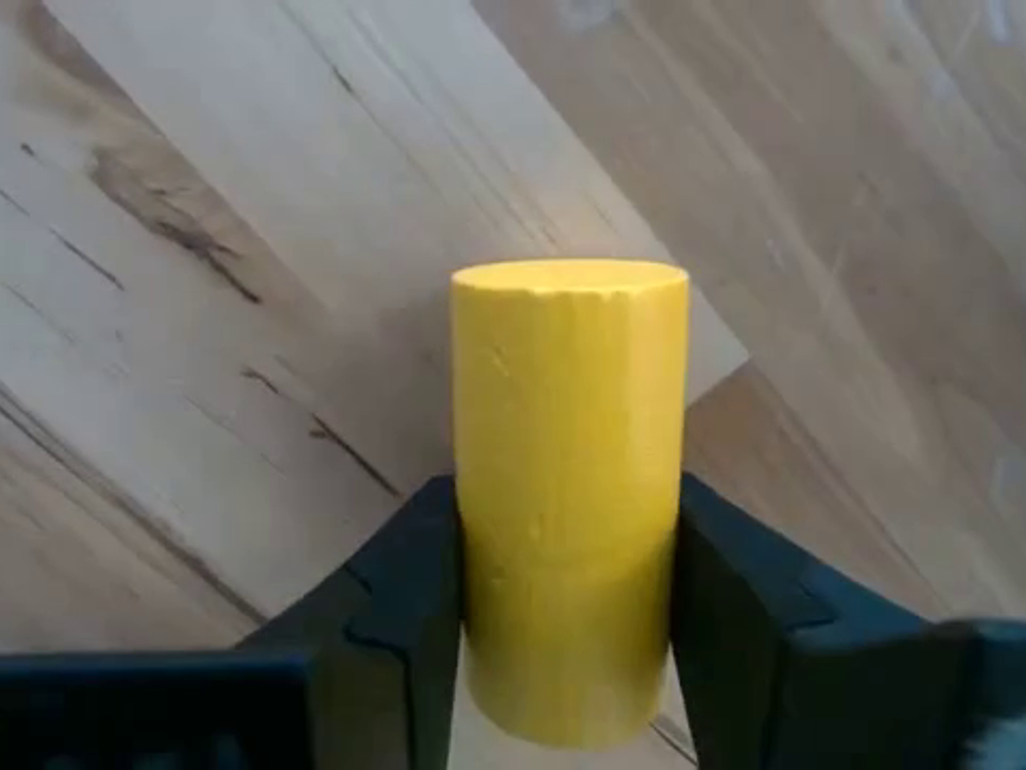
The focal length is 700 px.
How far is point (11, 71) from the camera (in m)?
0.095
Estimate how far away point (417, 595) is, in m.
0.071
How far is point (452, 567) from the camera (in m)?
0.086
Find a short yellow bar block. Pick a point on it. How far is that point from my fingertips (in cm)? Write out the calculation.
Where the fingertips would meet: at (556, 505), depth ~ 10.9 cm
Short yellow bar block: at (567, 324), depth ~ 7.6 cm
Forward = object depth - fingertip depth = 7.6 - 10.9 = -3.3 cm
Right of the fingertips ~ -0.2 cm
Down from the fingertips ~ -2.5 cm
Straight-line distance = sqrt(forward**2 + right**2 + down**2) = sqrt((-3.3)**2 + (-0.2)**2 + (-2.5)**2) = 4.1 cm
